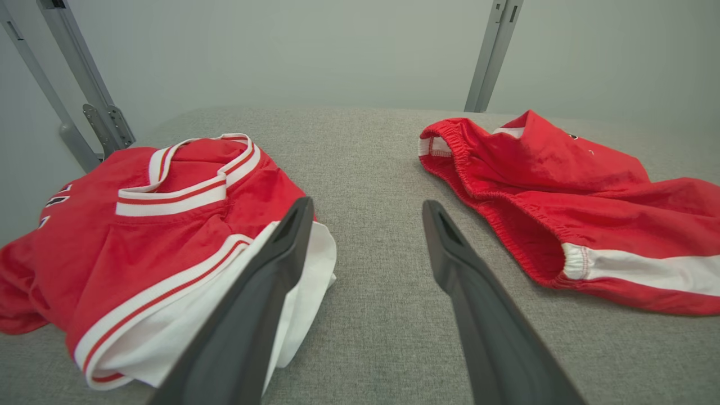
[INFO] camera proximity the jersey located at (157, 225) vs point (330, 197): the jersey located at (157, 225)
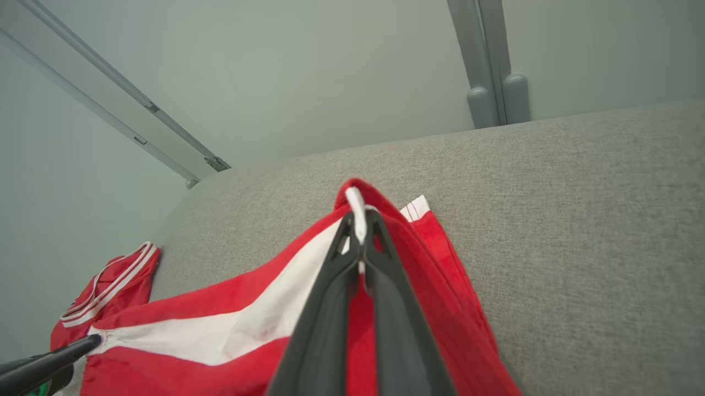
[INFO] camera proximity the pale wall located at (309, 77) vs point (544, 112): point (544, 112)
